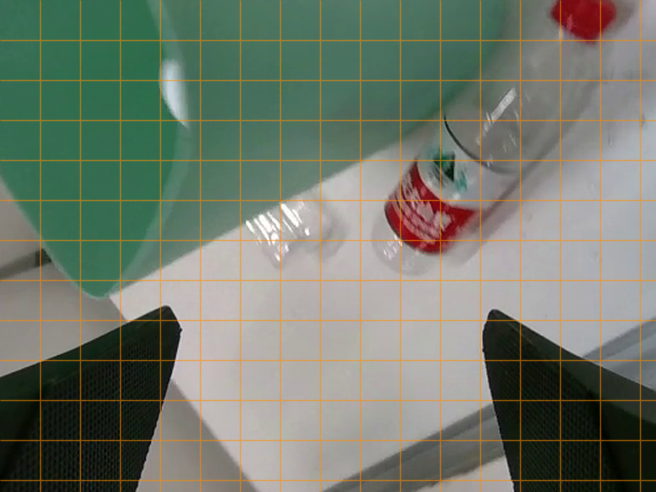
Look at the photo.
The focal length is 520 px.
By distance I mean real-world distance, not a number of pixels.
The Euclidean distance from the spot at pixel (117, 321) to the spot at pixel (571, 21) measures one hundred two centimetres.
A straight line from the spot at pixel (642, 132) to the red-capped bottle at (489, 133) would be nine centimetres long.
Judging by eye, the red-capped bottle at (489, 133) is thirty-two centimetres from the camera.
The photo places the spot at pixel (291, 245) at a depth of fifty-eight centimetres.
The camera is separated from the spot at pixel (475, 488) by fifty-two centimetres.
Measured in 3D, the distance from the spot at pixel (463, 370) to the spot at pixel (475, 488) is fifteen centimetres.
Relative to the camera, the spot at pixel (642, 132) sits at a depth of thirty centimetres.
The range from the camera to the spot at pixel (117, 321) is one hundred eight centimetres.
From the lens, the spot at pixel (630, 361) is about thirty-six centimetres away.
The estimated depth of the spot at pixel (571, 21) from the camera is twenty-seven centimetres.
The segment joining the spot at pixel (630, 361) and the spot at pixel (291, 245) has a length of thirty-five centimetres.
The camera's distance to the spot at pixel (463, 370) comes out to forty-eight centimetres.
